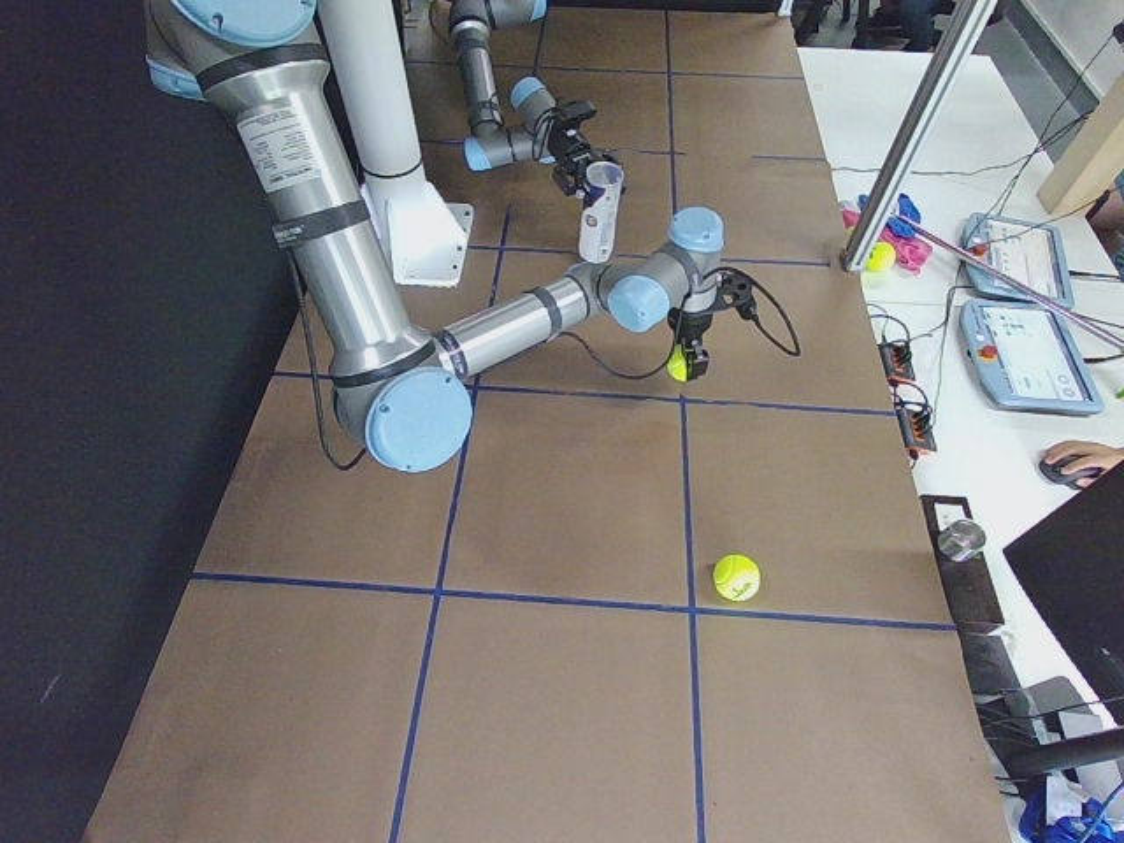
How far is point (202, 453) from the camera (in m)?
1.224
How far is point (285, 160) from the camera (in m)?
0.588
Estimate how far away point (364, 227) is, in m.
0.634
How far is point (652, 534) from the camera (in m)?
1.082
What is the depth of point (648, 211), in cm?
156.8
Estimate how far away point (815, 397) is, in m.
1.248
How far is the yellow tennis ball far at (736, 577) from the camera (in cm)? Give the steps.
Edges: (713, 577), (759, 577)
Real span ≈ 6.7 cm
Span in the image = 759 - 713 = 46 px
Focal length ≈ 650 px
Depth = focal length · real span / span in the image = 650 · 6.7 / 46 = 94.7 cm
